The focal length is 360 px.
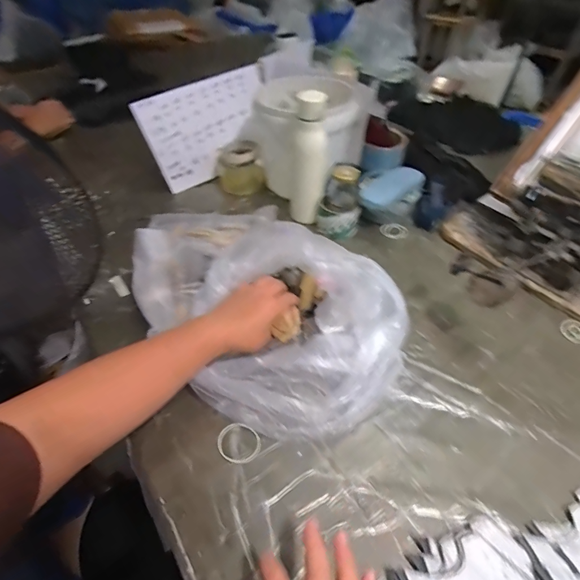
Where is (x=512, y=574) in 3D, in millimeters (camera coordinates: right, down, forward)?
(209, 267, 337)

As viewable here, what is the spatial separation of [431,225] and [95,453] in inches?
26.27

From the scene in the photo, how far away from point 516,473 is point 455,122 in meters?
1.044

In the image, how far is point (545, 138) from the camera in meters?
0.640

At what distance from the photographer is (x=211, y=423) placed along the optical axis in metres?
0.462

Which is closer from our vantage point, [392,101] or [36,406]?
[36,406]

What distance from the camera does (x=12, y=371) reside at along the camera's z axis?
47.3 centimetres

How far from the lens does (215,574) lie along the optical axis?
0.351 meters

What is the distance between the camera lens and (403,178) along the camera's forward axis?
696 mm

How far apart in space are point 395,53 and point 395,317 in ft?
2.966

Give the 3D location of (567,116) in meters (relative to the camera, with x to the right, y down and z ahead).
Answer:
(0.486, -0.304, 0.628)

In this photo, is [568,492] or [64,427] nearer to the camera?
[64,427]

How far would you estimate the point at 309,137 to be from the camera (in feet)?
2.099

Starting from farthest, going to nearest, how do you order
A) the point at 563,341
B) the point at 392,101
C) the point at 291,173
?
the point at 392,101, the point at 291,173, the point at 563,341

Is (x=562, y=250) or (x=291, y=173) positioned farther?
(x=291, y=173)

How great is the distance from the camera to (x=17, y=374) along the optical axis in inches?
18.93

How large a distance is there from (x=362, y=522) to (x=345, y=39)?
3.734 feet

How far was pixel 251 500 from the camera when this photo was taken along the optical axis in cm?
39.5

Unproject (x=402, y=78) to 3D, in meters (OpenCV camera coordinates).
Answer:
(0.321, -0.603, 1.022)

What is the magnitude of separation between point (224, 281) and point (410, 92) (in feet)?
2.955

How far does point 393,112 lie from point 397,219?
505 mm

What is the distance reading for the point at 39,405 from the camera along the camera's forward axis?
0.325 meters

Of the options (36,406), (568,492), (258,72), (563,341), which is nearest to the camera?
(36,406)
